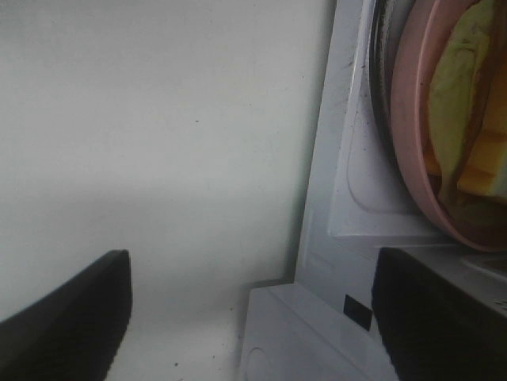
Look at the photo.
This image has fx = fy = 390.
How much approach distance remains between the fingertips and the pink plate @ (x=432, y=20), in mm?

127 millimeters

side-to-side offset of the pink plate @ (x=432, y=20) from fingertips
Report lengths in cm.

right by 9.9 centimeters

